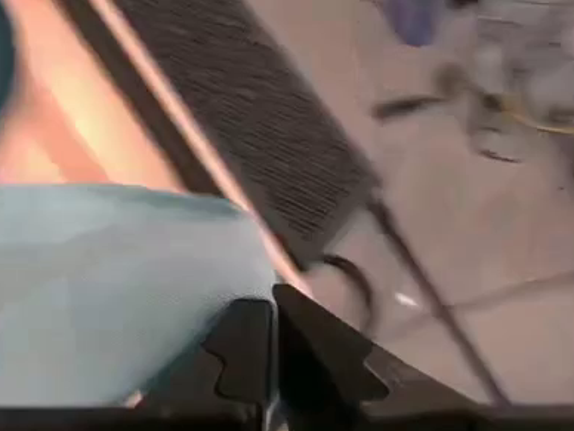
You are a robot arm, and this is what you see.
Input: How far is the surface at column 333, row 171 from where the picture was taken?
Output: 0.81 m from the camera.
Input: Which lies at a shorter distance from the camera: the surface at column 412, row 119 or the surface at column 37, row 70?
Output: The surface at column 37, row 70 is closer to the camera.
Input: how far away is the surface at column 496, row 79 from the camera in this shot
Output: The depth is 2.26 m.
Input: Estimate how far from the lens the surface at column 329, row 76 is.
Output: Estimated at 1.70 m.
Input: Give me the depth of the surface at column 571, row 52.
Output: Its depth is about 2.66 m.
